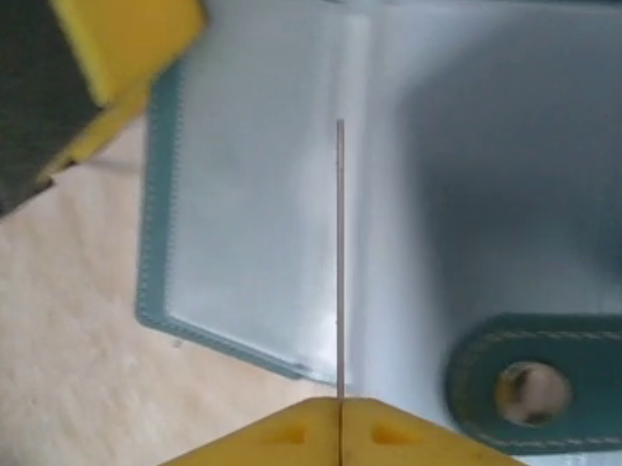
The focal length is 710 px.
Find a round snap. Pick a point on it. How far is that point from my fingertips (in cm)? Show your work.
Where the fingertips would meet: at (343, 435), depth ≈ 9.3 cm
Round snap: at (531, 393), depth ≈ 9.9 cm
Forward = object depth - fingertip depth = 9.9 - 9.3 = 0.6 cm
Right of the fingertips ≈ 2.6 cm
Down from the fingertips ≈ -0.4 cm
Total distance = √(forward² + right² + down²) = √(0.6² + 2.6² + (-0.4)²) = 2.7 cm
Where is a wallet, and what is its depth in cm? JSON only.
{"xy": [563, 156], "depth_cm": 12.3}
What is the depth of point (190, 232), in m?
0.20
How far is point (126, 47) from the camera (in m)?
0.17
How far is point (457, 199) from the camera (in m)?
0.14
